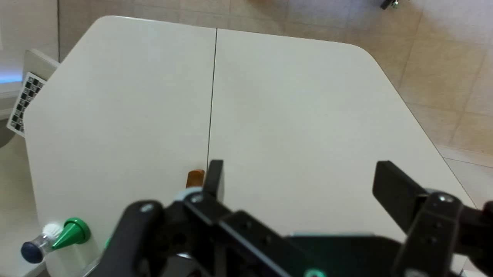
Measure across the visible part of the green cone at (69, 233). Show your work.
True span ≈ 5.9 cm
Endpoints: (66, 220), (72, 244)
Span in the image = √((72 − 66)² + (244 − 220)²) = 25 px
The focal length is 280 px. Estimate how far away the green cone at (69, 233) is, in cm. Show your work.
Depth = focal length × true span / span in the image = 280 × 5.9 / 25 = 66.1 cm
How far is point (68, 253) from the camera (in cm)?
72.8
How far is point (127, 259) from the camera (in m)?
0.083
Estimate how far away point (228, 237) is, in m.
0.088
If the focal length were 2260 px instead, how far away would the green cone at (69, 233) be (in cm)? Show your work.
Depth = focal length × true span / span in the image = 2260 × 5.9 / 25 = 533.4 cm
